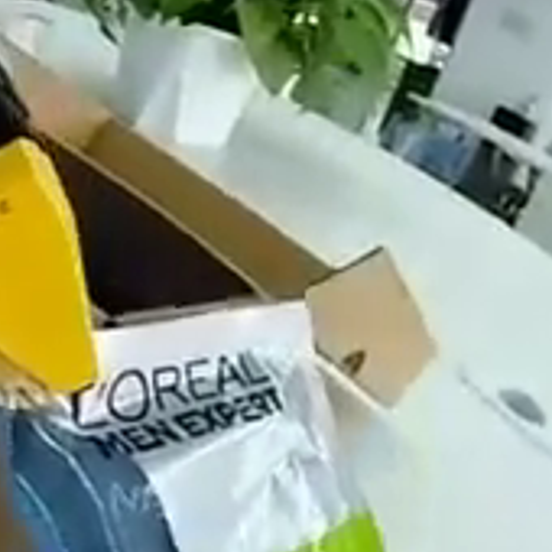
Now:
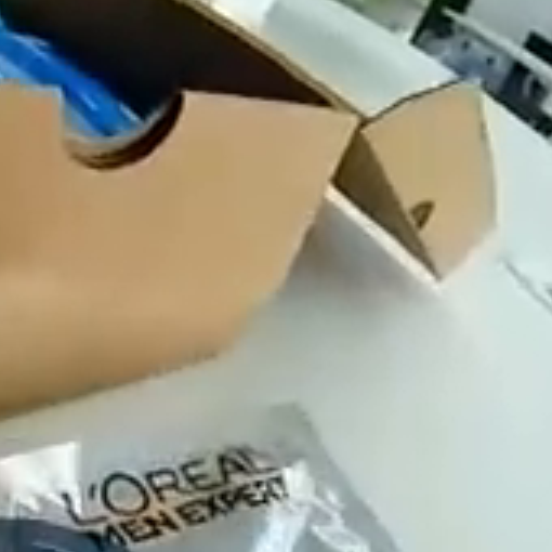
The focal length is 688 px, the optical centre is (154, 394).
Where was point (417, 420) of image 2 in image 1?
hidden
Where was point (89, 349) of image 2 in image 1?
hidden
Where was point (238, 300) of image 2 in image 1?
hidden
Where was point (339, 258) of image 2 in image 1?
hidden
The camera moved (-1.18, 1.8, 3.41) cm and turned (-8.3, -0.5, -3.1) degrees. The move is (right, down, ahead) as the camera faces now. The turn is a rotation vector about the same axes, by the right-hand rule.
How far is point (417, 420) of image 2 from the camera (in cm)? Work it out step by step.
In image 1: hidden, so can't triangulate
Depth by eye ≈ 23.5 cm
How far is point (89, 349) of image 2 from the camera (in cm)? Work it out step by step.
In image 1: hidden, so can't triangulate
Depth by eye ≈ 17.2 cm
